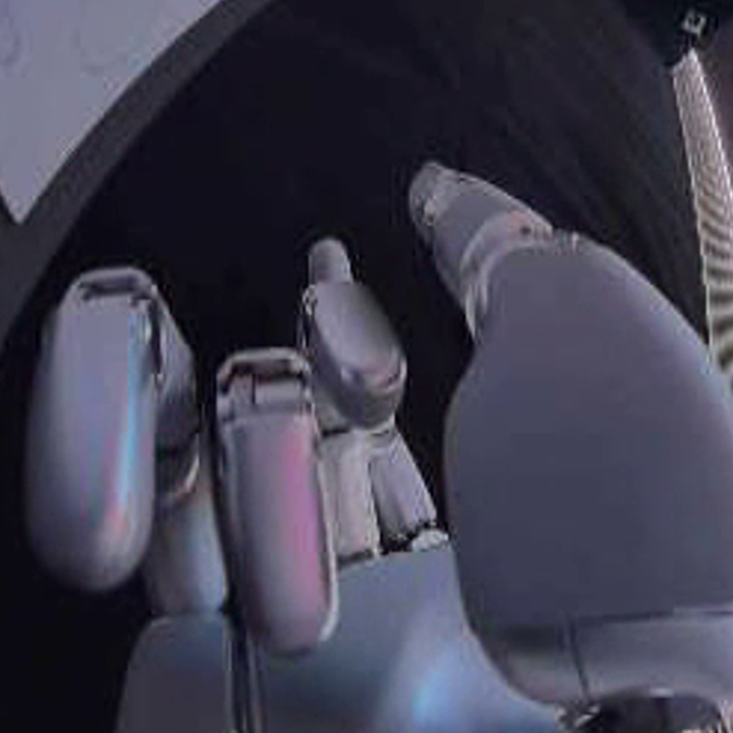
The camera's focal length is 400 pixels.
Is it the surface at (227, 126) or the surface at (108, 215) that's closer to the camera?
the surface at (108, 215)
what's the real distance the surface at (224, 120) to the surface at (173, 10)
roughly 11 cm
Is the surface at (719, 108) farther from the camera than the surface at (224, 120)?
yes
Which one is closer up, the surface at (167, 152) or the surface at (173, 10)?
the surface at (173, 10)
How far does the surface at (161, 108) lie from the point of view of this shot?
roughly 27 cm
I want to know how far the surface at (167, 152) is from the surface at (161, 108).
roughly 3 cm
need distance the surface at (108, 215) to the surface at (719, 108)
roughly 317 cm
